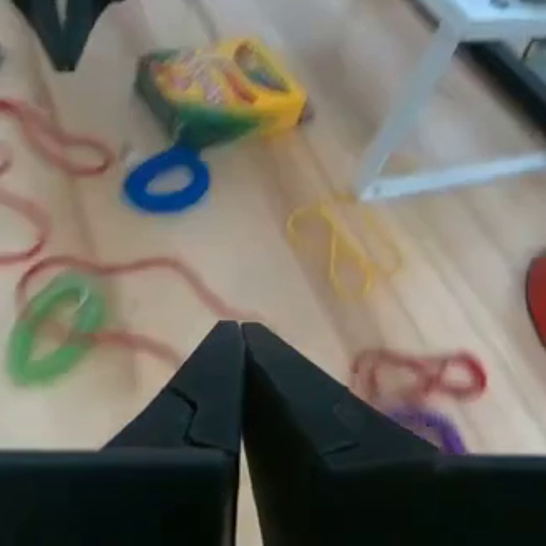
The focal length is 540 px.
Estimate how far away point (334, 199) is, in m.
0.357
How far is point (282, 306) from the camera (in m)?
0.302
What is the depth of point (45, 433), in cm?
24.0
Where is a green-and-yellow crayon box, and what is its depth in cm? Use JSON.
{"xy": [221, 92], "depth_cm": 35.5}
